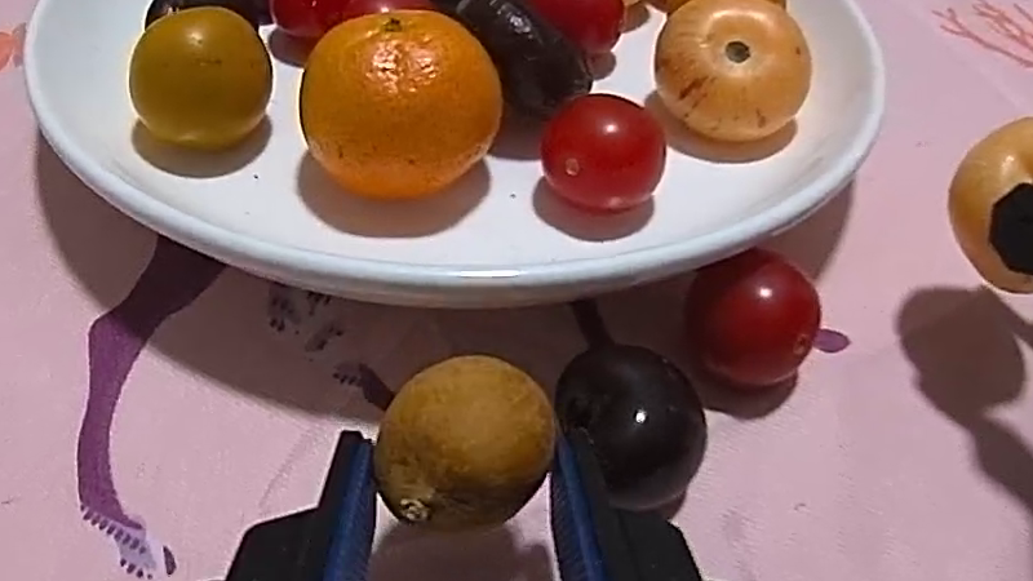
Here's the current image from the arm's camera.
The z-distance from the camera to the small brown round fruit seen at (468, 439) is 11 cm.
The true width of the small brown round fruit seen at (468, 439) is 3 cm.
The Euclidean distance from the small brown round fruit seen at (468, 439) to the big white round plate seen at (496, 242) measures 8 cm.
